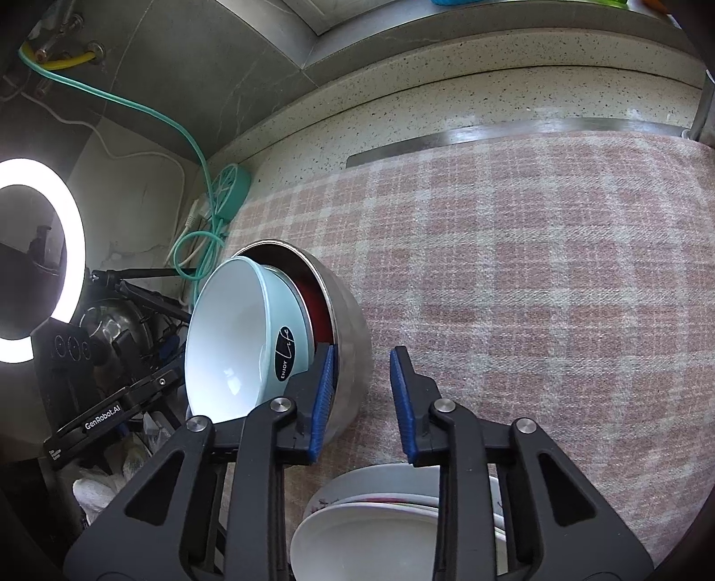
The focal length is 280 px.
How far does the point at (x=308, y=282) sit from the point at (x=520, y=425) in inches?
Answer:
4.6 in.
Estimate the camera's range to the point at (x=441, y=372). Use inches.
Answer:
6.2 in.
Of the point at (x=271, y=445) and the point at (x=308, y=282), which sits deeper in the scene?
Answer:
The point at (x=308, y=282).
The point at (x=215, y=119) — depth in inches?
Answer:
14.2 in.
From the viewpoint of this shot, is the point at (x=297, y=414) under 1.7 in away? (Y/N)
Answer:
N.
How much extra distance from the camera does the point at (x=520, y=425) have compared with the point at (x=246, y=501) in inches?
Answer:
0.9 in.
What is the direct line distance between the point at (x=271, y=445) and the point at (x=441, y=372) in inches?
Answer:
4.8 in.
